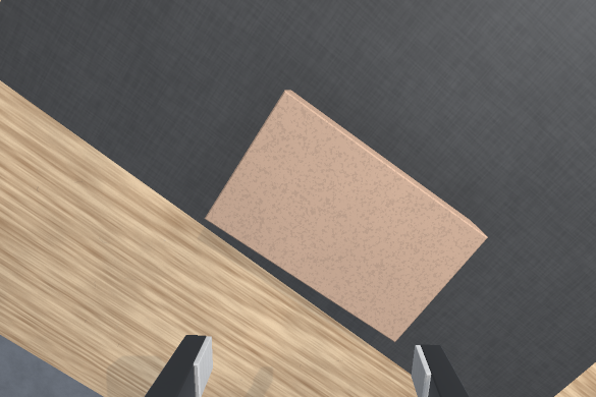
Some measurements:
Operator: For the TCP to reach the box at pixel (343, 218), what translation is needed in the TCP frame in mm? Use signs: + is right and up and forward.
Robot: (16, 8, 140)
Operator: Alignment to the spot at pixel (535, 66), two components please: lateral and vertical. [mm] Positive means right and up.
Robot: (133, 95)
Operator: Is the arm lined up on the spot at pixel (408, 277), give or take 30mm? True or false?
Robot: false
